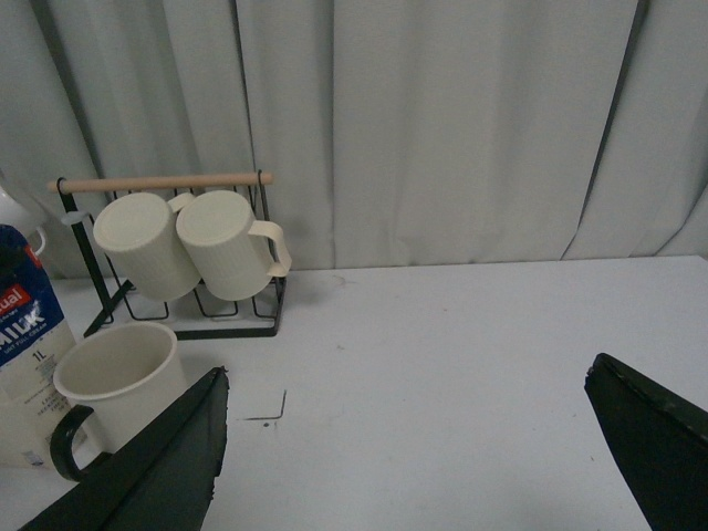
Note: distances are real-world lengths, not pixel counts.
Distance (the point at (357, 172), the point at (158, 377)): 32.6 cm
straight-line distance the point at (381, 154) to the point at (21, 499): 47.6 cm
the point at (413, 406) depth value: 42.3 cm
